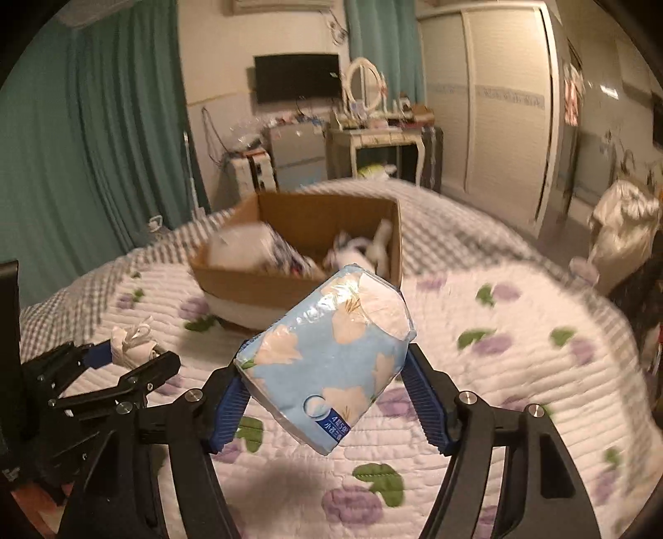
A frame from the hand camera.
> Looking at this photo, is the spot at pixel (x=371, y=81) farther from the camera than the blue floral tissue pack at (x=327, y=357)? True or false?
True
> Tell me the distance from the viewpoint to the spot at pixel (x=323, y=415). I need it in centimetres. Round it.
8 centimetres
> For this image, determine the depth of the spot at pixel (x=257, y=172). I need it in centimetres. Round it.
157 centimetres
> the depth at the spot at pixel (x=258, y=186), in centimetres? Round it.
162 centimetres
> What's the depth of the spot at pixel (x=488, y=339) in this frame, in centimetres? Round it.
24 centimetres
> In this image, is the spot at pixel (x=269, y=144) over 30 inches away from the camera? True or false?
True
